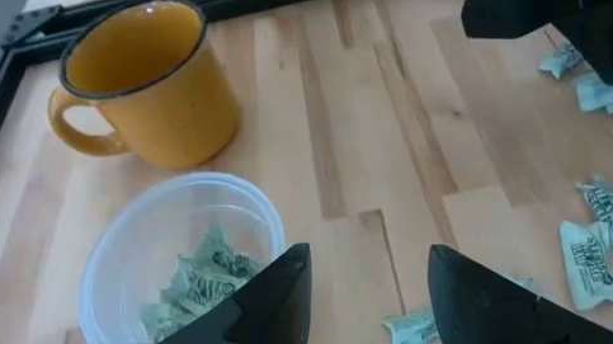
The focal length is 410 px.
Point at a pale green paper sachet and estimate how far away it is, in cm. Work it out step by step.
Pixel: (597, 287)
Opposite edges: (583, 226), (600, 303)
Span in pixels = √((600 − 583)² + (303 − 226)²) = 79 px
Real span ≈ 4.8 cm
Depth = focal length × real span ÷ span in pixels = 410 × 4.8 ÷ 79 = 24.9 cm
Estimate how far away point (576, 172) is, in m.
0.288
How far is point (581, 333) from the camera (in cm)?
6.1
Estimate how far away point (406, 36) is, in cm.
39.4
